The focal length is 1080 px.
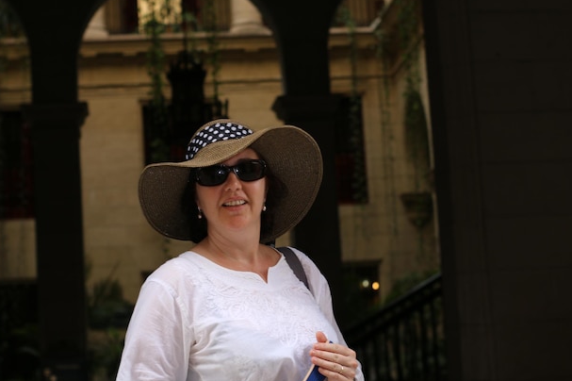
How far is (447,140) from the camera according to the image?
322 inches

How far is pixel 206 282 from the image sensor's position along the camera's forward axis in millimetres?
3082

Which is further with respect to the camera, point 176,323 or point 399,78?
point 399,78

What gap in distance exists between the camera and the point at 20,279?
2222cm

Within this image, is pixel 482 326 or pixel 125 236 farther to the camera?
pixel 125 236

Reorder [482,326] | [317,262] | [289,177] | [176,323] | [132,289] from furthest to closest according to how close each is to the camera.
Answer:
[132,289]
[317,262]
[482,326]
[289,177]
[176,323]

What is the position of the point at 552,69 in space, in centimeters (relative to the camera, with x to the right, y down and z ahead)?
(202, -92, 818)

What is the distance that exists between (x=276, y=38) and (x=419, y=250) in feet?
32.0

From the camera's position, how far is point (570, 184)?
8.12 m

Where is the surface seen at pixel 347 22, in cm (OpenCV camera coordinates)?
(124, -340, 2177)

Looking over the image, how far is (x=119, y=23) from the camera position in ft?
79.3

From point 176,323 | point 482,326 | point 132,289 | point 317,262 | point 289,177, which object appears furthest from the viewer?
point 132,289

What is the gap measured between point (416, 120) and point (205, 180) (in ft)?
59.9

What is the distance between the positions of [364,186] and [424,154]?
236cm

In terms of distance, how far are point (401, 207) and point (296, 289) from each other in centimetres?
1981

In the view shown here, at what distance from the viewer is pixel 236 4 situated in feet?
78.8

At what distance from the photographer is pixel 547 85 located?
26.8ft

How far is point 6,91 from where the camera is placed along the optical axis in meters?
20.7

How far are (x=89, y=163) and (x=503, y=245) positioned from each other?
55.2 ft

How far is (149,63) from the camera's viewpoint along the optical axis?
17.2 metres

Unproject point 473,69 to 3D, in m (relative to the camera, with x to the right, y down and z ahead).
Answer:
(1.42, -0.91, 8.14)

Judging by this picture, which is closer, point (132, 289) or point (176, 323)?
point (176, 323)

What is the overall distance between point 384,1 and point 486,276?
17.1 metres
